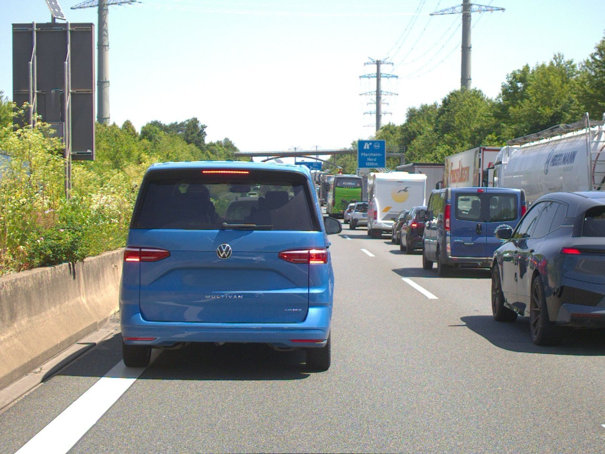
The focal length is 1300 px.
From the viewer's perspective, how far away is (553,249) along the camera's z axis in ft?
45.9

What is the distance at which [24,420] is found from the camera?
8.96 metres

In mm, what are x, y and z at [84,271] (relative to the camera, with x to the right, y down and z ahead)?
(-2575, 520, 15330)

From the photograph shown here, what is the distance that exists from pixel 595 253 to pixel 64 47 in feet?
32.3

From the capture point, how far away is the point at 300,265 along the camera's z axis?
36.0ft

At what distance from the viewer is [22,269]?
43.6 ft

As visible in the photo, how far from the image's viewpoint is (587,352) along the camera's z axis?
44.8 ft

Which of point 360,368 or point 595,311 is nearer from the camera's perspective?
point 360,368

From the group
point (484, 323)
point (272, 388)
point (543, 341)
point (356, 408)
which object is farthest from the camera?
point (484, 323)

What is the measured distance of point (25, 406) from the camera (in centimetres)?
1007

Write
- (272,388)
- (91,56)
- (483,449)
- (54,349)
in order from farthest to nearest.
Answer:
(91,56) > (54,349) > (272,388) > (483,449)

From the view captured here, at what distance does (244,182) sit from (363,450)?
3654 millimetres

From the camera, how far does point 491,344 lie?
1438 centimetres

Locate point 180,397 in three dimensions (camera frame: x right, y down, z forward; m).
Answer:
(-0.96, 1.33, 10.19)

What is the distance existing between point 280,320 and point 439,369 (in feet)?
6.26

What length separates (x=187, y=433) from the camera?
854cm

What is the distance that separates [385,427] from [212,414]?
4.21 feet

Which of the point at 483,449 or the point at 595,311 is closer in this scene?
the point at 483,449

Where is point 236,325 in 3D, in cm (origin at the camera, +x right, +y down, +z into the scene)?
(-56, 82, 1093)

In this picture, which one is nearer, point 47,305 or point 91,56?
point 47,305

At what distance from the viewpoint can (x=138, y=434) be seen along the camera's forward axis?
8.59 meters

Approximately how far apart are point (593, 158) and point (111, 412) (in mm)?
24630

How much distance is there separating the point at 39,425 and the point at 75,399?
1.18 metres
